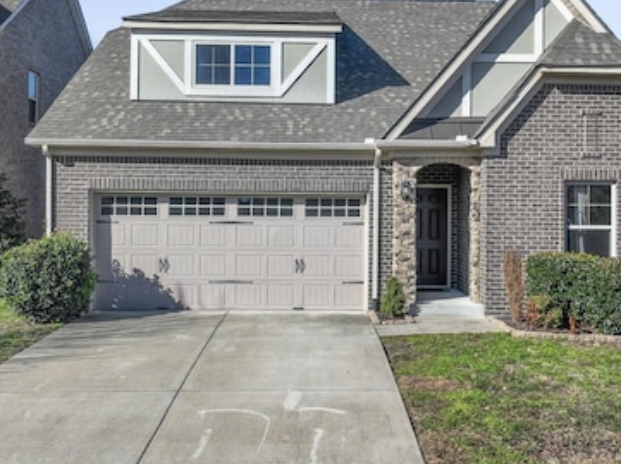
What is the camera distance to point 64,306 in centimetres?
1246

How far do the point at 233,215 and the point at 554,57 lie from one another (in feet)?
23.2

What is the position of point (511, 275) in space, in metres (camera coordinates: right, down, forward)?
(3.72, 0.80, 12.00)

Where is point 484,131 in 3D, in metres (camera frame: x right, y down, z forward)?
(3.25, -1.88, 12.05)

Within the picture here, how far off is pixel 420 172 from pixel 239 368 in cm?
776

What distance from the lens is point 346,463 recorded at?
20.1ft

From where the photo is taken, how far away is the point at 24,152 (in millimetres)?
20864

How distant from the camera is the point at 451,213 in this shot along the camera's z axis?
608 inches

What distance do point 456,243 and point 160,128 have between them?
7.17 m

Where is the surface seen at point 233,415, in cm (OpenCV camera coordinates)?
(-85, 202, 744)

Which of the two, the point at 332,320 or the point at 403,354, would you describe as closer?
the point at 403,354

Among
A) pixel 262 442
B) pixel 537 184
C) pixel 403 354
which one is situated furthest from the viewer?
pixel 537 184

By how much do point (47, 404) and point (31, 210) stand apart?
1461 centimetres

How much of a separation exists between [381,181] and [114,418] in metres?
7.53

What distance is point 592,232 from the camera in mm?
12328

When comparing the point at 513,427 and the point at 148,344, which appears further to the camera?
the point at 148,344

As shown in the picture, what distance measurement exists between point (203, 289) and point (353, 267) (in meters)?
3.14

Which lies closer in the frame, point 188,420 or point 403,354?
point 188,420

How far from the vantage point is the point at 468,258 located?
46.2 feet

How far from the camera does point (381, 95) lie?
14895 mm

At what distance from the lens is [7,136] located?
19.6 m

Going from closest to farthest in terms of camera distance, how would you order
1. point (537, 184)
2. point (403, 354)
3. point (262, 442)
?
point (262, 442), point (403, 354), point (537, 184)

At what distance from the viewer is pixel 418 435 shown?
266 inches
